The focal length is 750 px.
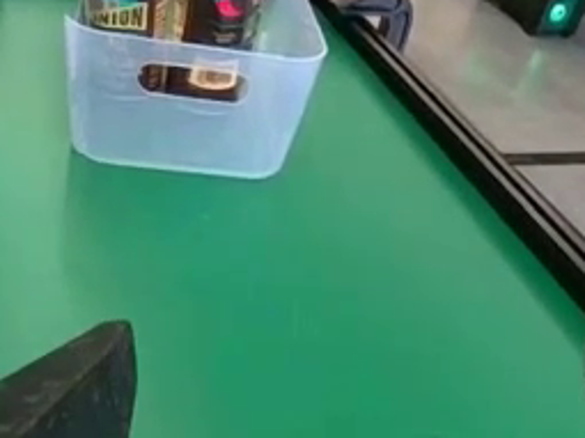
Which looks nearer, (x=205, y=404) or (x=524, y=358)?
(x=205, y=404)

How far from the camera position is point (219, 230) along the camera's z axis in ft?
1.285

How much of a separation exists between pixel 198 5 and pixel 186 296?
0.188 metres

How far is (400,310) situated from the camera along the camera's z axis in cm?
37.2

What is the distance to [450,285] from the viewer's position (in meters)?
0.398

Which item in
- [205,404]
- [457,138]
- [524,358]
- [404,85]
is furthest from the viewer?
[404,85]

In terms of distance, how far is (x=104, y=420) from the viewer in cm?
9.2

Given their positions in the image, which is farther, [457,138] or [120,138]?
[457,138]

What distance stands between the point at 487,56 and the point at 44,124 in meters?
2.691

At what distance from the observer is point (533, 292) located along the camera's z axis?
0.407 m

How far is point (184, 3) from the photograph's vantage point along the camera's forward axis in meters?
0.448

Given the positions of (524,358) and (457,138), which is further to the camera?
(457,138)

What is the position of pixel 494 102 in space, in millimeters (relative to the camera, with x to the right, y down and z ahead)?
(694, -403, 2591)

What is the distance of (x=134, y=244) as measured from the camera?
0.369 meters

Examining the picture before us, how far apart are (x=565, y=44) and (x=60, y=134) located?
3.131 metres

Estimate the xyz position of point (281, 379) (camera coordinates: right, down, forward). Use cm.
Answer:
(-0.5, 6.9, 32.0)

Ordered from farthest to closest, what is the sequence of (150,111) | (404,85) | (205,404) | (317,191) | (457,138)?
(404,85) > (457,138) > (317,191) > (150,111) > (205,404)

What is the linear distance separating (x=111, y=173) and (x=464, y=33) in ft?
9.407

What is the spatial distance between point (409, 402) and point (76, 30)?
23.6 centimetres

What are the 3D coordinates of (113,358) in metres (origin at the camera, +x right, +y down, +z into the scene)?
(-0.023, 0.018, 0.096)

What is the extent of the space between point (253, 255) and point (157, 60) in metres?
0.110

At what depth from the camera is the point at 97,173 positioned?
410mm

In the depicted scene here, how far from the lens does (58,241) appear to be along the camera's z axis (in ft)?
1.177
